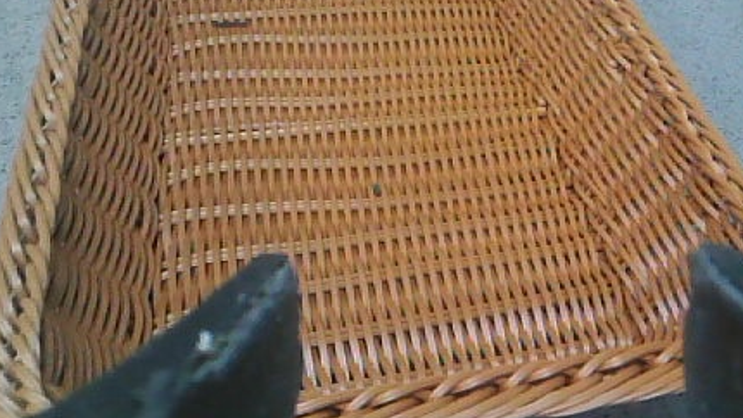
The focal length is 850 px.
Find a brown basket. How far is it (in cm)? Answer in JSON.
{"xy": [95, 196], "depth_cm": 28.7}
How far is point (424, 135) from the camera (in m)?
0.381
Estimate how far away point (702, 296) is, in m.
0.106
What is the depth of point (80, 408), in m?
0.070
